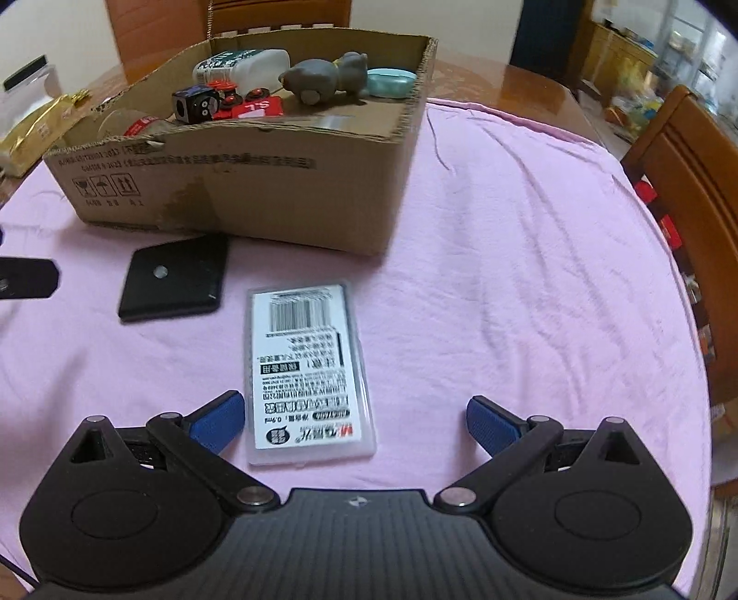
Is the printed label broader than 0.036 metres?
Yes.
To bring the cardboard box at (276, 184) over to the printed label, does the robot need to move it down or up in the image?
down
Which way across the photo must the black flat case at (175, 281) be dragged so that it reaches the printed label? Answer right or left.
right
Which horizontal direction in the frame leads the printed label to the pink cloth at (530, 276)?
right
